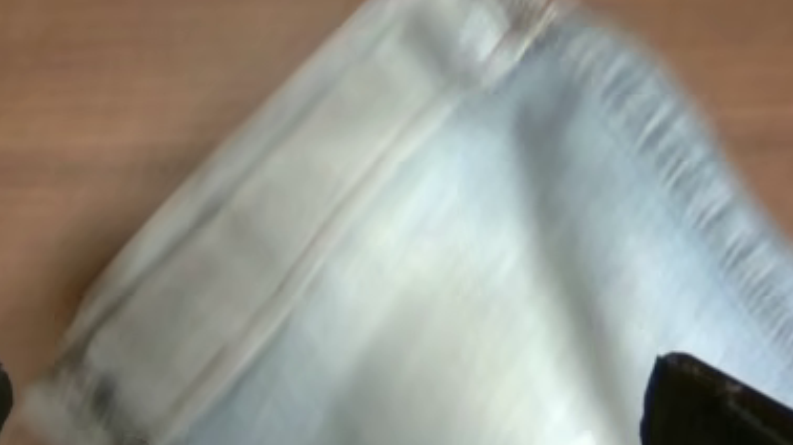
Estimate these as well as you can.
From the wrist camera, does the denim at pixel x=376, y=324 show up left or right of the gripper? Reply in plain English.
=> Relative to the gripper, the denim at pixel x=376, y=324 is on the right.
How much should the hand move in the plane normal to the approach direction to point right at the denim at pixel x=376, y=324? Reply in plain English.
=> The sideways and vertical offset from the gripper's axis to the denim at pixel x=376, y=324 is 1.7 centimeters right and 8.0 centimeters down.
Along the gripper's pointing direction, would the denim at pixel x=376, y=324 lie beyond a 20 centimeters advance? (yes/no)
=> No.
